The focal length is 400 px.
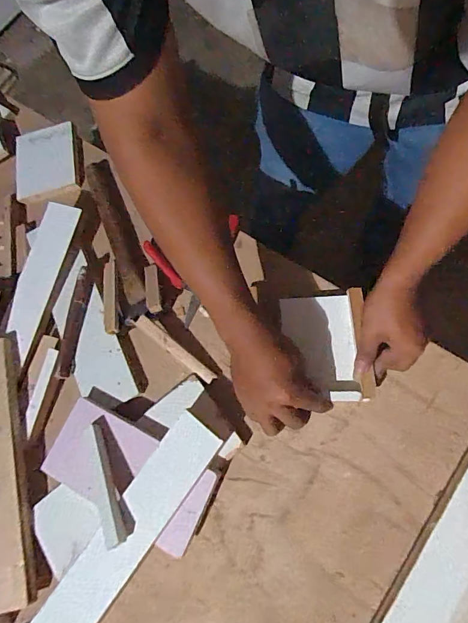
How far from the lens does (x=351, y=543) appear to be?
1.624ft

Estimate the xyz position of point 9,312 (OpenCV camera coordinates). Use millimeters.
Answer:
(-336, -3, 630)

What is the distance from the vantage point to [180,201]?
1.397ft

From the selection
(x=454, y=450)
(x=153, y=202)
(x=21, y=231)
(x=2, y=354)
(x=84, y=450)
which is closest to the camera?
(x=153, y=202)

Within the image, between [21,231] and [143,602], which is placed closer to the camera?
[143,602]

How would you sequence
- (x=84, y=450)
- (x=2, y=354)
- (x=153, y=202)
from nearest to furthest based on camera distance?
(x=153, y=202) → (x=84, y=450) → (x=2, y=354)

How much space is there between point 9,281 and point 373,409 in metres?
0.572

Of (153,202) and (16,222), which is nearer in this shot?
(153,202)

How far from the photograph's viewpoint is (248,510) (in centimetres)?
53.8

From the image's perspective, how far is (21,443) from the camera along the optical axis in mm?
587

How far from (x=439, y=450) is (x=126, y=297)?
18.68 inches

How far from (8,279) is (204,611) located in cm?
53.3

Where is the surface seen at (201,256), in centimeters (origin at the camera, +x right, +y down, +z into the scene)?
(-3.5, -6.2, 44.1)

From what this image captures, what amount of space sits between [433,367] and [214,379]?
296mm

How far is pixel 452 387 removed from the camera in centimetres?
51.0

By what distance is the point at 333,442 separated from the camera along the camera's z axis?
1.739ft

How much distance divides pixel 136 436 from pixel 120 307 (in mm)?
184

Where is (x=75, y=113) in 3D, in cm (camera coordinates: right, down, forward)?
(-28.7, -36.4, 71.7)

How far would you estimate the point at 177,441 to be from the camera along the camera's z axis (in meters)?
0.514

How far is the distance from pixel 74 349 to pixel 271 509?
1.156 feet

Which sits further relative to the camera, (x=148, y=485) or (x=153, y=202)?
(x=148, y=485)

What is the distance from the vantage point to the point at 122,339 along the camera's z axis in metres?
0.608

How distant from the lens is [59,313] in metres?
0.622
